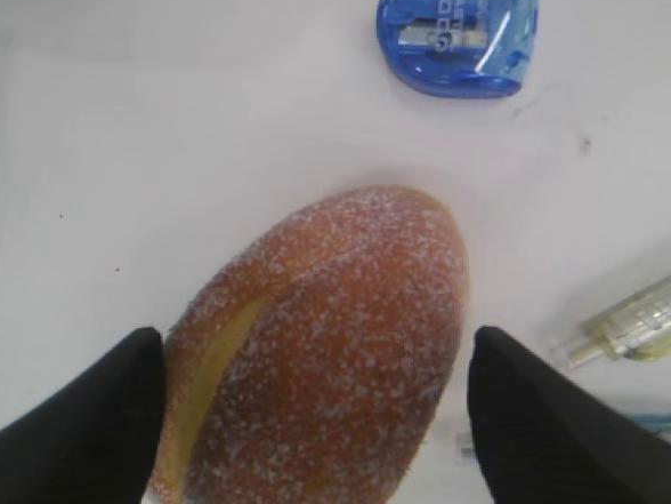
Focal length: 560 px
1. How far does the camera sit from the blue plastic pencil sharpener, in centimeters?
approximately 13.7 cm
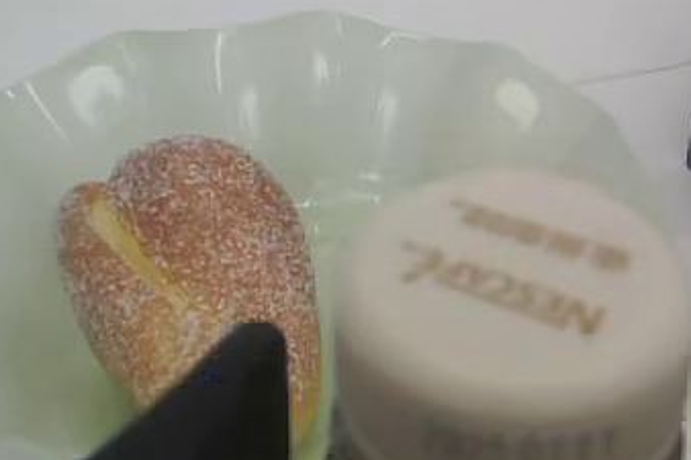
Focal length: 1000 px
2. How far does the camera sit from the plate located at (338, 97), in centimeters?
approximately 36.6 cm
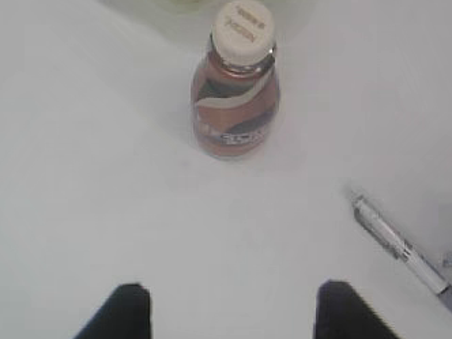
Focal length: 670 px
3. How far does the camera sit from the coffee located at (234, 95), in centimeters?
approximately 38.2 cm
